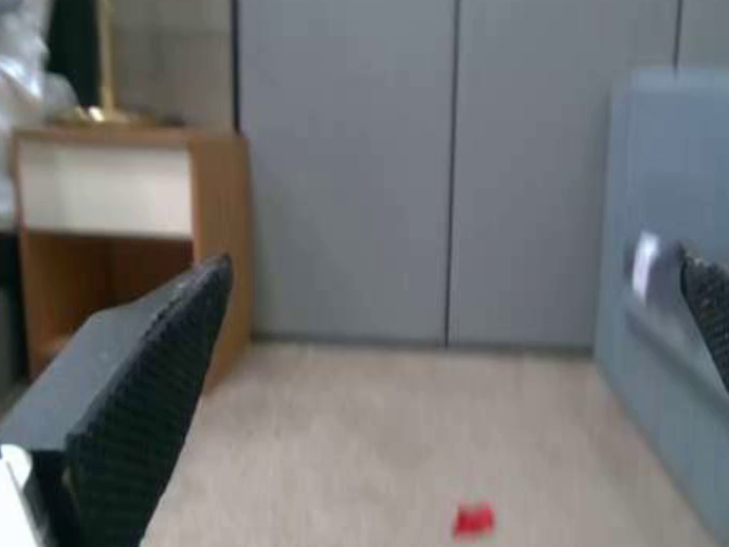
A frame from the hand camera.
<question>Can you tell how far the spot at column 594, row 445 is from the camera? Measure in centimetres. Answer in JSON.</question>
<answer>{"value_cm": 100.7}</answer>
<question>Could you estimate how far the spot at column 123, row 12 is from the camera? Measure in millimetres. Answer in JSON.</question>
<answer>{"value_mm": 1369}</answer>
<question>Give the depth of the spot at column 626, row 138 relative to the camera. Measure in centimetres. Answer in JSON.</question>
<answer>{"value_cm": 109.4}</answer>
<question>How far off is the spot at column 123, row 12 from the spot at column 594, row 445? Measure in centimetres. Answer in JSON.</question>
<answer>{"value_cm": 138.3}</answer>
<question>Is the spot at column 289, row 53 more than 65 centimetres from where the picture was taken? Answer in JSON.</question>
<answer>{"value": true}</answer>
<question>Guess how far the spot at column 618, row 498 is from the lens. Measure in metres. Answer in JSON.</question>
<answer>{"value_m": 0.857}</answer>
